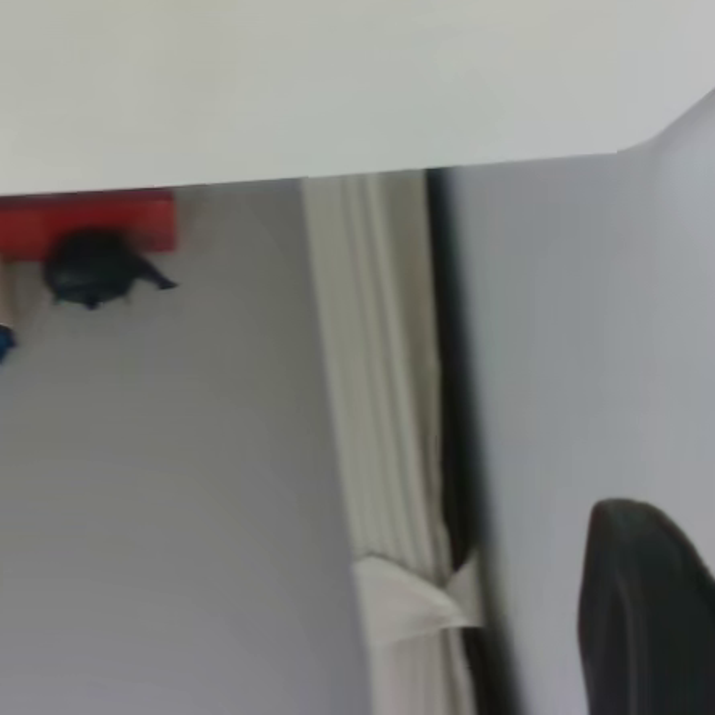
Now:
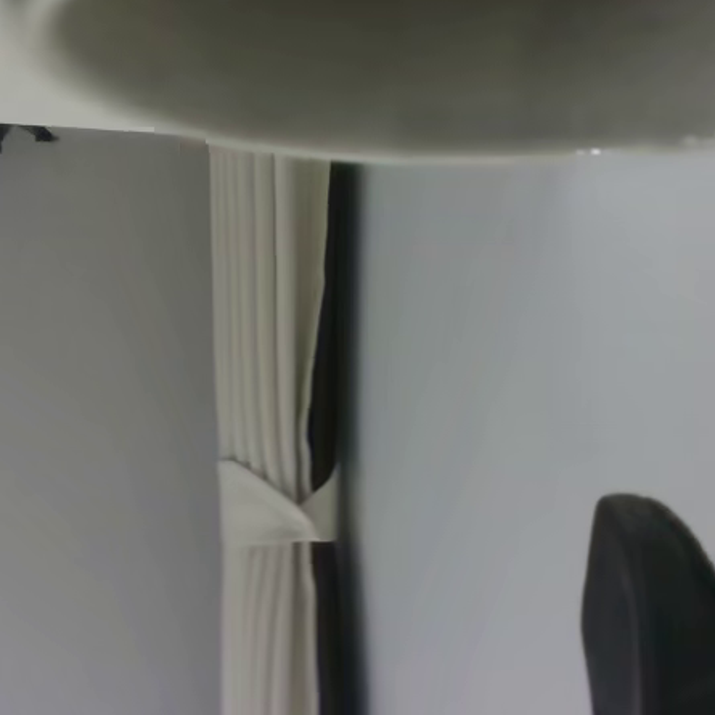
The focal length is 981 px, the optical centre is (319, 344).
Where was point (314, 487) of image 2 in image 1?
[454, 569]
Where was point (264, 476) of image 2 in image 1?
[402, 563]
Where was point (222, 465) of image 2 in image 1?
[358, 565]
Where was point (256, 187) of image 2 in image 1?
[361, 289]
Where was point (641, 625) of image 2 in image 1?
on the gripper
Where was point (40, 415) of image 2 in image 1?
[179, 545]
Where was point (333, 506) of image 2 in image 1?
[476, 591]
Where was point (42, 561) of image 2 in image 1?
[192, 694]
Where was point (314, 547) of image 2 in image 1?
[462, 633]
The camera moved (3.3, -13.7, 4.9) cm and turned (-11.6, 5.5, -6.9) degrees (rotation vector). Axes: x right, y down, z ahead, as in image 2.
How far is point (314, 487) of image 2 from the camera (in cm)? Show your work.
In image 1: (454, 569)
Lens distortion: small
Without the rotation = (454, 569) rotated by (11.6, -5.5, 6.9) degrees = (341, 374)
Parallax in y = 374 - 487 = -113 px
Pixels from centre = 374 - 344 = 30 px
Depth = (focal length * move down - pixels from centre * move ahead) / parallax = (981 * (-13.7) - 30 * 4.9) / (-113) = (-13439.7 - 147) / (-113) = -13586.7 / (-113) = 120.2 cm
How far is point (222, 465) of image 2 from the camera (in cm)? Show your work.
In image 1: (358, 565)
Lens distortion: small
Without the rotation = (358, 565) rotated by (11.6, -5.5, 6.9) degrees = (249, 361)
Parallax in y = 361 - 465 = -104 px
Pixels from centre = 361 - 344 = 17 px
Depth = (focal length * move down - pixels from centre * move ahead) / parallax = (981 * (-13.7) - 17 * 4.9) / (-104) = (-13439.7 - 83.3) / (-104) = -13523 / (-104) = 130.0 cm
